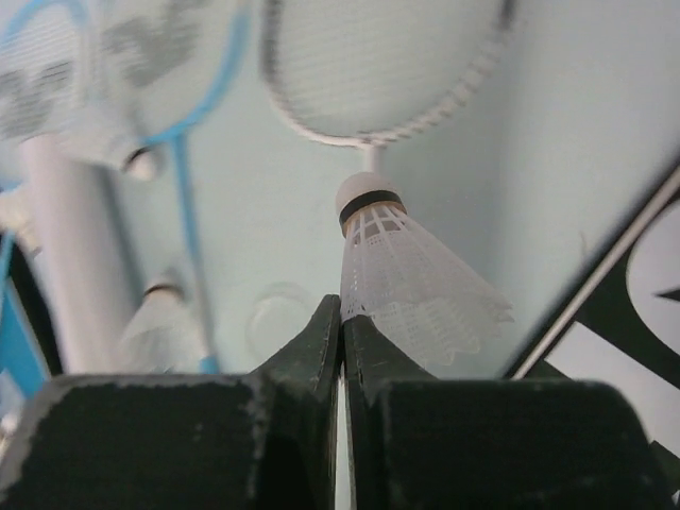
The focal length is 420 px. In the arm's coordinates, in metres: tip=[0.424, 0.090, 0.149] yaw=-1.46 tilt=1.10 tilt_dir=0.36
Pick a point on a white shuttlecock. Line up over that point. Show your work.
White shuttlecock: pixel (400, 275)
Going straight down, the gripper lands at: (436, 311)
Offset right in the picture ≈ 0.025 m, after correcting for the viewing angle (in raw pixels, the point is left of the landing spot)
Offset up in the picture ≈ 0.008 m
Picture right, in the arm's axes = (cos(yaw), sin(yaw)) = (cos(-1.46), sin(-1.46)) = (0.111, -0.994)
Picture up, in the arm's axes = (-sin(yaw), cos(yaw)) = (0.994, 0.111)
Move = offset right × picture right + offset up × picture up = 0.025 × (0.111, -0.994) + 0.008 × (0.994, 0.111) = (0.011, -0.024) m
New position = tip + move = (0.424, 0.090) + (0.011, -0.024) = (0.435, 0.066) m
Length of the move = √(0.011² + (-0.024)²) = 0.026 m
Already lined up (within 0.02 m)? 0.026 ≥ 0.02, so no
